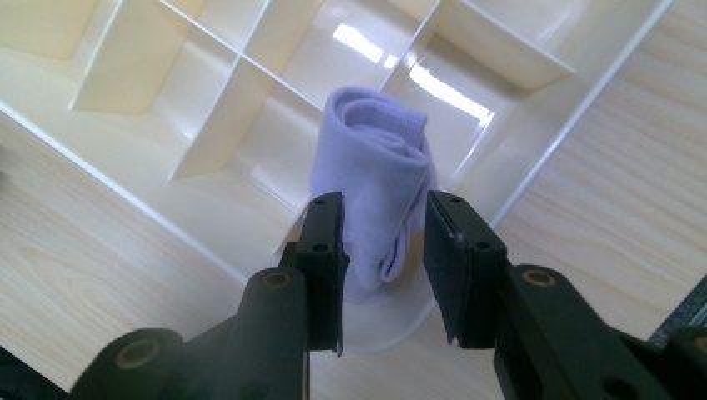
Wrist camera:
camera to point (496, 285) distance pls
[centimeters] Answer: 7.3cm.
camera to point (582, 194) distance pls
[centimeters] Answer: 18.5cm.
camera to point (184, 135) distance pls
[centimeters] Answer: 20.7cm.
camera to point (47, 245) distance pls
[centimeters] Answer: 23.2cm.
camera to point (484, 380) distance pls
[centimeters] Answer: 20.4cm.
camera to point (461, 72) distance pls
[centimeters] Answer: 18.4cm.
